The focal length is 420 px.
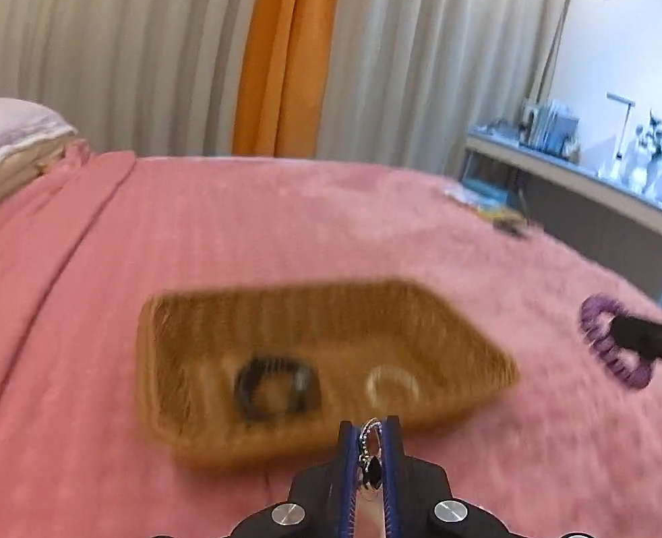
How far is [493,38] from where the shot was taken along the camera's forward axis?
1986 millimetres

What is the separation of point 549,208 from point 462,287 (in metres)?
1.796

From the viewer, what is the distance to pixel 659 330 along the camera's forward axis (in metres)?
0.151

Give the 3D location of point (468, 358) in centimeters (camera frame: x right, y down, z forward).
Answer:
(12.4, 7.9, 35.2)

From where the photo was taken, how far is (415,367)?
1.263 feet

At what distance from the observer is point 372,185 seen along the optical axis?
3.890 feet

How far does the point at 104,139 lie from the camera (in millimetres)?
1692

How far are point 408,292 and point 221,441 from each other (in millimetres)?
274

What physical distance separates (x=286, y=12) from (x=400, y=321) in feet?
5.920

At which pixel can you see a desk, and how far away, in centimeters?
(573, 173), 149.6 centimeters

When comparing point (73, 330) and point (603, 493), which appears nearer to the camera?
point (603, 493)

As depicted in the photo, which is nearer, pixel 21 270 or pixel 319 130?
pixel 21 270

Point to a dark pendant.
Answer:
(371, 463)

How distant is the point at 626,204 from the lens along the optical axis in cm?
124.6

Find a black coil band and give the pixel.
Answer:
(273,389)

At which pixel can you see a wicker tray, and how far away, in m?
(210, 329), 0.367 m

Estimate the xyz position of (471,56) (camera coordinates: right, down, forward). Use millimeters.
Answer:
(753, -1237, 2051)

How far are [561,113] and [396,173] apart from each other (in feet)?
4.335

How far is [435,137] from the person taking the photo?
2.185 meters

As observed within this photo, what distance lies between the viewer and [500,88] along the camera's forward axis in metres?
2.147

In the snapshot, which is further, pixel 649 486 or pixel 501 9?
pixel 501 9
